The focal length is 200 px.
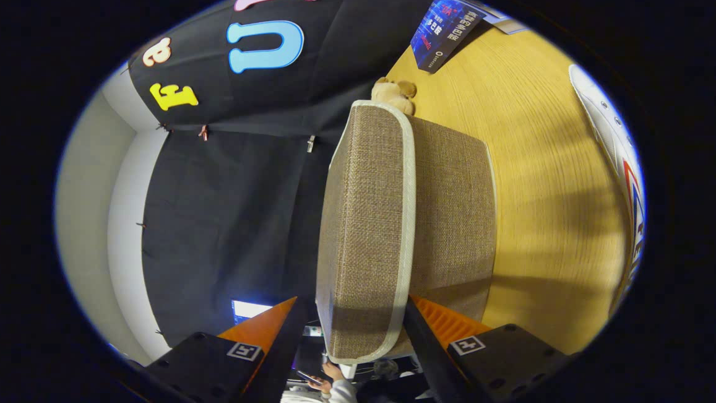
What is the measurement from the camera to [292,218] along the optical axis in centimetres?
101.2

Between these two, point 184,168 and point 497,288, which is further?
point 184,168

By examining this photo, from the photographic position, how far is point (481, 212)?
191 millimetres

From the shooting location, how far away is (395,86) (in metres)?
0.44

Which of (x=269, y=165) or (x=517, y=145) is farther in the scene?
(x=269, y=165)

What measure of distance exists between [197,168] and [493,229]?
1.38 meters

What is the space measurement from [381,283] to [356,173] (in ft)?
0.29

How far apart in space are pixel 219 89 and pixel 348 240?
107.3cm

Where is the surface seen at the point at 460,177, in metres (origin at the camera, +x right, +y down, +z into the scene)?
(0.104, -0.029, 0.188)

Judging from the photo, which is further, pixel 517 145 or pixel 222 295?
pixel 222 295

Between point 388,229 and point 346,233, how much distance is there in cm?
2.8

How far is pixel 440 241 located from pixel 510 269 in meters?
0.10

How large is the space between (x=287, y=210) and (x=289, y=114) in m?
0.61

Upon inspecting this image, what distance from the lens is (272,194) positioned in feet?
3.32

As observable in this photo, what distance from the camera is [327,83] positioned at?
0.77 metres

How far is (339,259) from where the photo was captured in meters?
0.13

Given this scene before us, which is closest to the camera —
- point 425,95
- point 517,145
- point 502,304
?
point 502,304

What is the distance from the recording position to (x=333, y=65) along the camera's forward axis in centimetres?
64.4

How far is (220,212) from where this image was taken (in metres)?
0.94

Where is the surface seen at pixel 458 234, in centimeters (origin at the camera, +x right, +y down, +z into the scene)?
(9.6, 3.4, 17.5)

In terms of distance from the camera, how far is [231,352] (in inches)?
1.92

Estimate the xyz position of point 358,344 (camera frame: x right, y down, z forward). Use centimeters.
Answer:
(0.1, 12.0, 11.4)

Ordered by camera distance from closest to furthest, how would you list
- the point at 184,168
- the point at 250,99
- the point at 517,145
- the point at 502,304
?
1. the point at 502,304
2. the point at 517,145
3. the point at 250,99
4. the point at 184,168
